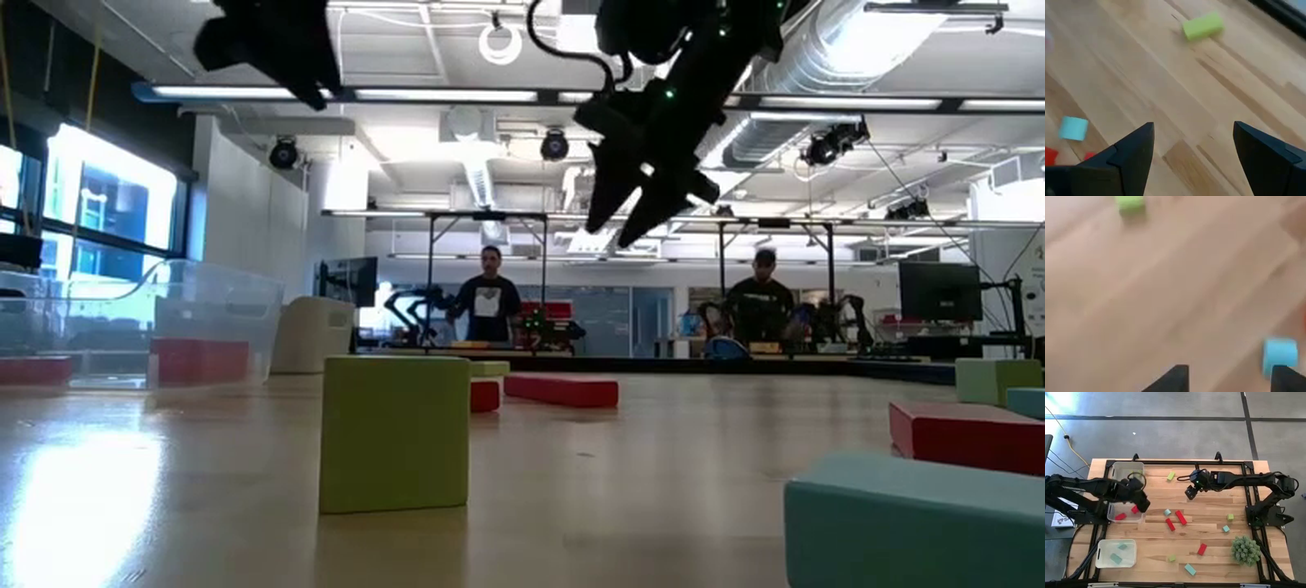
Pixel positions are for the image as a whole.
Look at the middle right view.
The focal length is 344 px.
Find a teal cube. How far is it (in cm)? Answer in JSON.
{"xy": [1280, 354], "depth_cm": 33.0}
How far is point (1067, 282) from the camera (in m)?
0.344
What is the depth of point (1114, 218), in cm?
37.0
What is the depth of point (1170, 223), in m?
0.375
